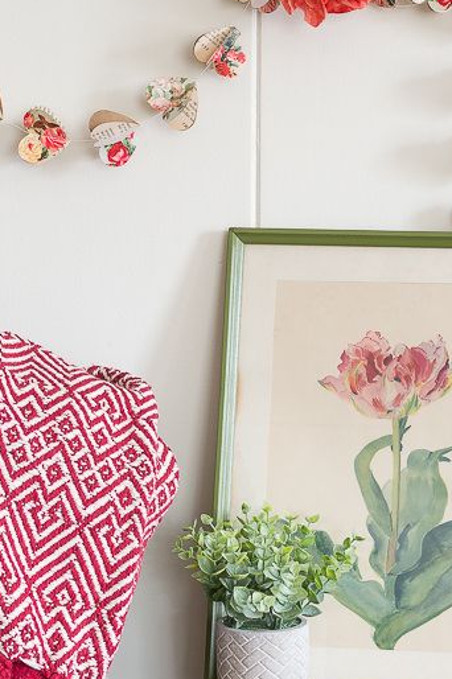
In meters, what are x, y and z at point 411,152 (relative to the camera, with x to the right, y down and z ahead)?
(0.19, -0.19, 1.04)

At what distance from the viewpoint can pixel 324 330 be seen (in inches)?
41.2

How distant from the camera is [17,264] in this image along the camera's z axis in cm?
109

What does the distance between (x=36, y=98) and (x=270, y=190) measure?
0.27m

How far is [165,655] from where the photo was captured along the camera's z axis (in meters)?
1.09

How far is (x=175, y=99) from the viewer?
104 centimetres

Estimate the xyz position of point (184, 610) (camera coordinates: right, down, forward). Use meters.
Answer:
(-0.04, 0.28, 1.09)

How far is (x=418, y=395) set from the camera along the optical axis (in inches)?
40.7

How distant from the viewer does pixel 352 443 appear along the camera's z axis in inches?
41.0

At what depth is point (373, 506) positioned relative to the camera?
1.04 meters

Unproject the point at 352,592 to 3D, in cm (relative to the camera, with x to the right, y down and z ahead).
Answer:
(13, 25, 104)

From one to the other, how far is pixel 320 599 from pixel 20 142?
0.55 meters

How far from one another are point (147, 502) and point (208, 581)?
105 millimetres

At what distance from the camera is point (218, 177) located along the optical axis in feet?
3.48

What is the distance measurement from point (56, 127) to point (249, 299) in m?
0.27

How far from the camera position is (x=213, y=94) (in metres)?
1.05

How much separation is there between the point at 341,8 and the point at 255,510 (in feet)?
1.67

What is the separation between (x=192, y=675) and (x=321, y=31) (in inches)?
27.0
